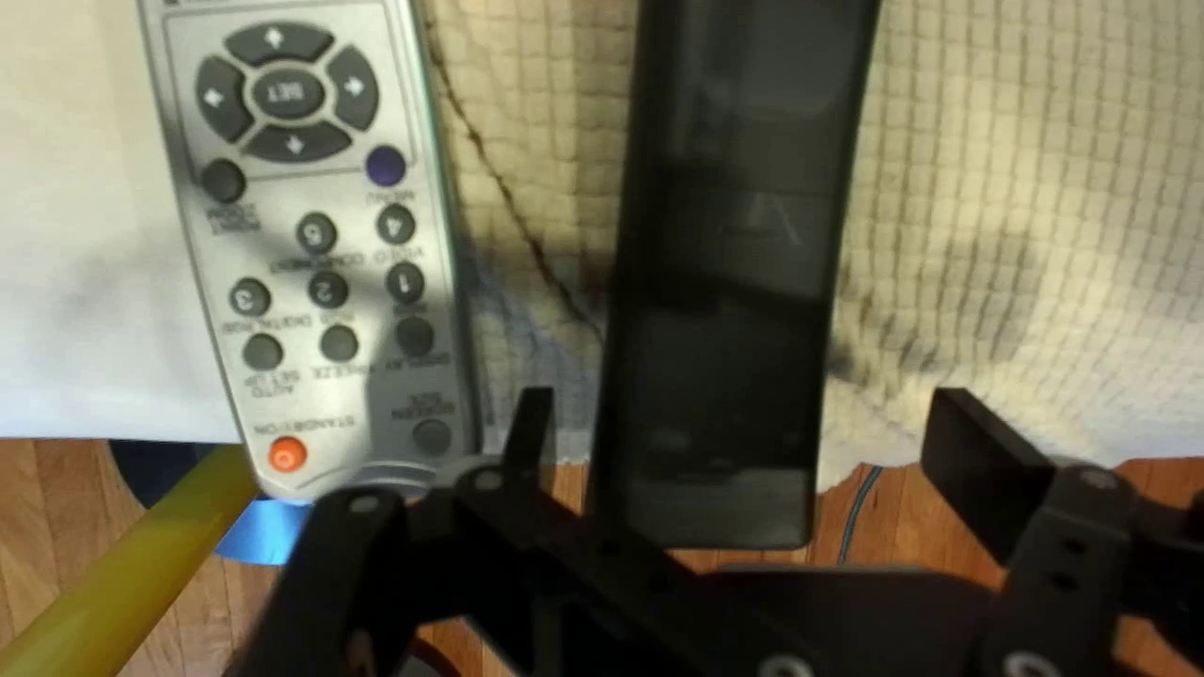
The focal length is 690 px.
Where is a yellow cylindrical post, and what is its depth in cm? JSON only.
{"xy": [81, 640], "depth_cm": 43.2}
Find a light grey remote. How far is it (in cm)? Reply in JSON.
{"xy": [290, 78], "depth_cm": 12.4}
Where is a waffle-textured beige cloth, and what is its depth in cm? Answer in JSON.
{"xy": [1021, 261], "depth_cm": 17.6}
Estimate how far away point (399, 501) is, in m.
0.11
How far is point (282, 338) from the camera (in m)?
0.14
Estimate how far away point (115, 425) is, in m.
0.19
